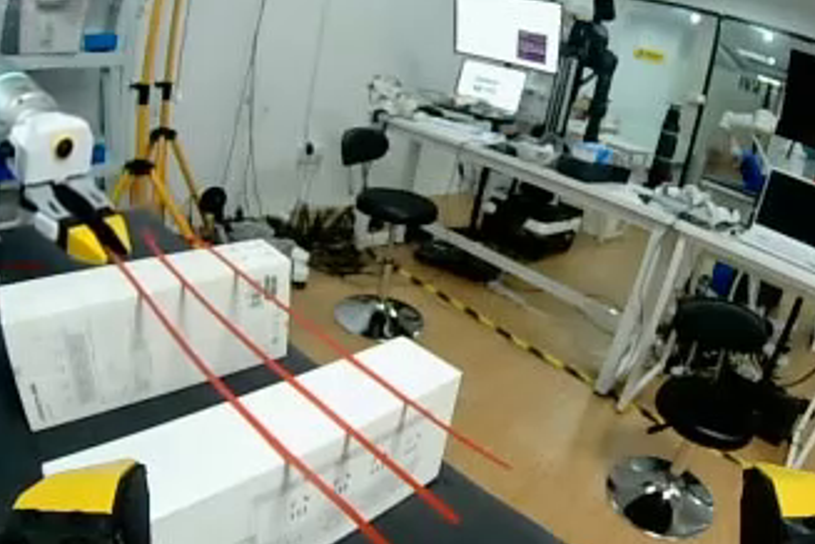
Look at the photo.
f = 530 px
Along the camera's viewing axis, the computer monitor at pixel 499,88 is 255.0 cm out.
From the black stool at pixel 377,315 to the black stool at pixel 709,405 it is 136.3 cm.
